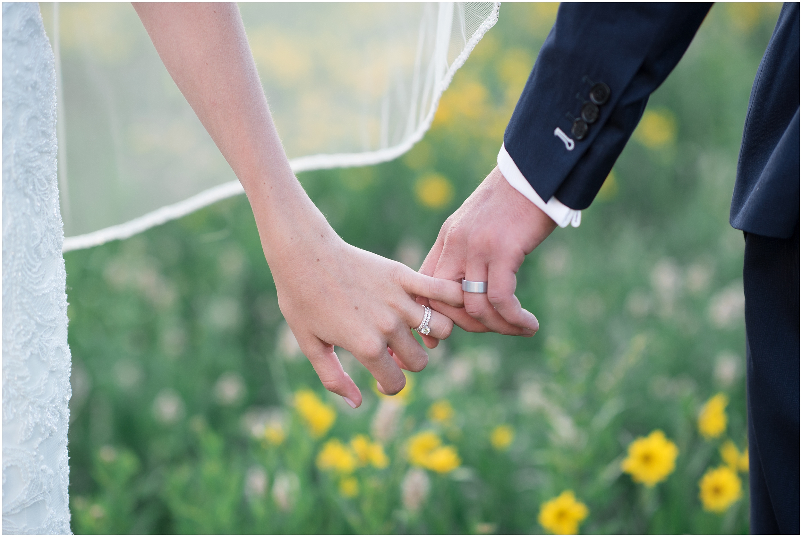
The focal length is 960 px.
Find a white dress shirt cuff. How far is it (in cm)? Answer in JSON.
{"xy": [533, 196], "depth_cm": 75.0}
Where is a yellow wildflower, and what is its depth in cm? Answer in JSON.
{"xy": [650, 458], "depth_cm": 97.5}
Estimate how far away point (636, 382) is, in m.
1.23
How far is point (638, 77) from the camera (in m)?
0.71
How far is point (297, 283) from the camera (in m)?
0.79
